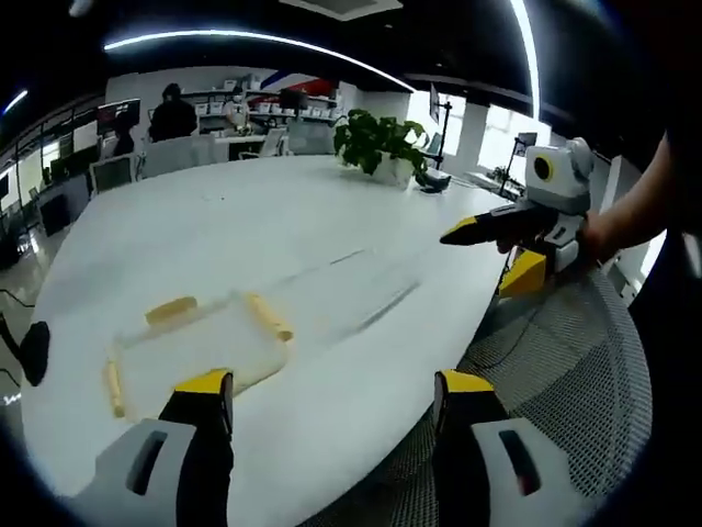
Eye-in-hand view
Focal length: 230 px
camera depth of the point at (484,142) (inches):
164.4
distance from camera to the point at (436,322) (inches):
10.3
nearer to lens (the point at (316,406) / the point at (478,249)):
point at (316,406)
